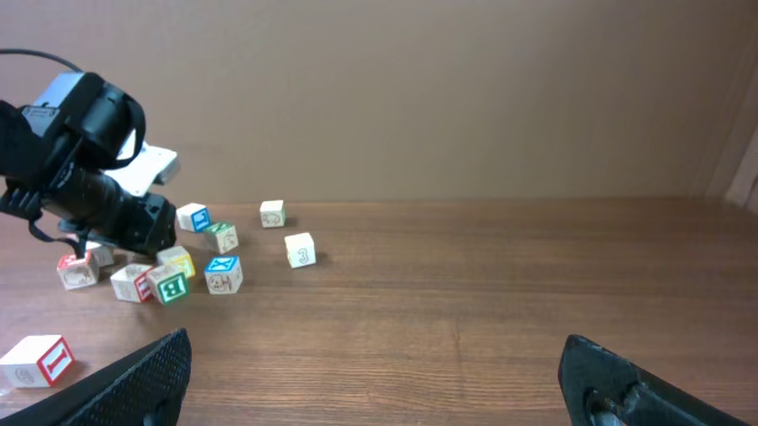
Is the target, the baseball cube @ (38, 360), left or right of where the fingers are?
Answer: Should be left.
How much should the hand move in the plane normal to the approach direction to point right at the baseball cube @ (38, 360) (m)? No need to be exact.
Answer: Move the gripper 0.27 m left and 0.16 m down.
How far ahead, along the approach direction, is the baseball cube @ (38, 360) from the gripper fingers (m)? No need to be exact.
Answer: It's 0.15 m.
